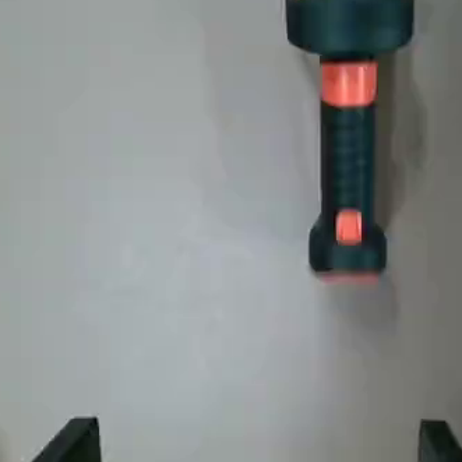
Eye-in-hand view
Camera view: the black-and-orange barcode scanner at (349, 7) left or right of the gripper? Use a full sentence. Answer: With respect to the fingers, the black-and-orange barcode scanner is located on the right.
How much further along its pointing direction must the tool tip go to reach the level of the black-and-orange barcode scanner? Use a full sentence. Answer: The approach depth from the fingertips to the black-and-orange barcode scanner is about 13.2 cm.
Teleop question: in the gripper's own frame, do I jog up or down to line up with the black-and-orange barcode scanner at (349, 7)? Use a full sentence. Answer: To aim directly at the black-and-orange barcode scanner at (349, 7), the end effector must shift, in its own frame, up.
